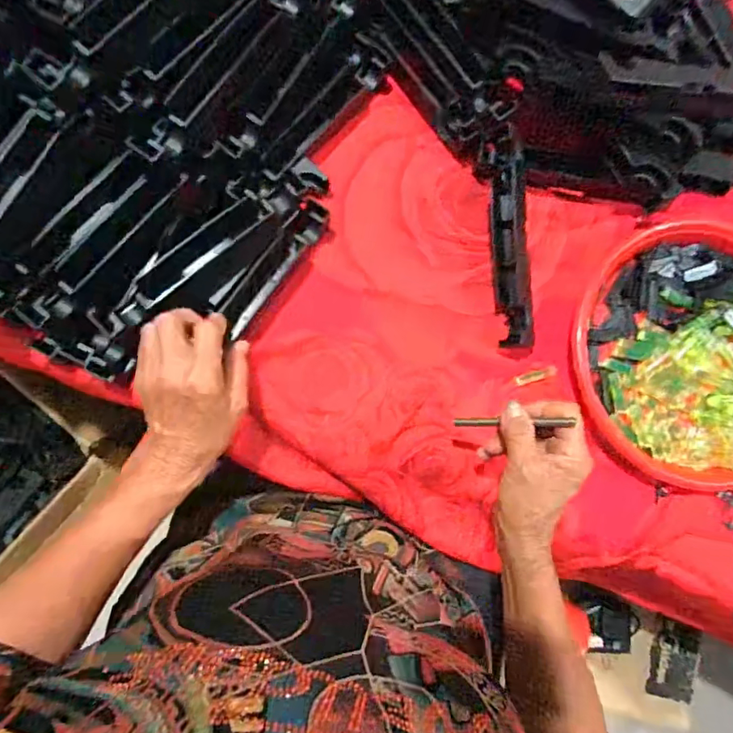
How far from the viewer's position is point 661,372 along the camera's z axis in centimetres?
47.3

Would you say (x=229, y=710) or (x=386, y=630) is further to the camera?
(x=386, y=630)

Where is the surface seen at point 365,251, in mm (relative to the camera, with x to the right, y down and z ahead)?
(0, -104, 477)

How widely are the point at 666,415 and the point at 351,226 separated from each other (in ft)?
1.15

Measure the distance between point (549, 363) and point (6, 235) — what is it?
1.472 feet

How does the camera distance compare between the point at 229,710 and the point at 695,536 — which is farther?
the point at 695,536

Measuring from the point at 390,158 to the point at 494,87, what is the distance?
108mm

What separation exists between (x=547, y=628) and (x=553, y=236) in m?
0.36

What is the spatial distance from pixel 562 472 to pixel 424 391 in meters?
0.15

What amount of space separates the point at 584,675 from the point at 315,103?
1.740 feet

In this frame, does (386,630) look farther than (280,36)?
No

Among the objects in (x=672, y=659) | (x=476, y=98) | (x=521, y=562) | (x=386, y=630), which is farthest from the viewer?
(x=672, y=659)

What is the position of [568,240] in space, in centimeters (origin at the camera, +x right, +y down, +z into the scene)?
(19.9, -12.1, 49.6)

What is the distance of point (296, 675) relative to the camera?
0.736ft

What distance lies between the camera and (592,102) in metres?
0.46

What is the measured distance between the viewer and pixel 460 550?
0.48 m

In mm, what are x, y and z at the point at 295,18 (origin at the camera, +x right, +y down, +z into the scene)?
(-56, -276, 431)

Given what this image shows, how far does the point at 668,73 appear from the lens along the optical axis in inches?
17.67

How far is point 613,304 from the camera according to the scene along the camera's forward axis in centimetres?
48.9

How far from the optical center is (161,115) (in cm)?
40.6

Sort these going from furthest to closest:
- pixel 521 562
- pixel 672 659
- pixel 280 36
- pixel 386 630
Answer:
1. pixel 672 659
2. pixel 280 36
3. pixel 521 562
4. pixel 386 630

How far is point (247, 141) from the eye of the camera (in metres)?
0.44

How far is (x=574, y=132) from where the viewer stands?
464 millimetres
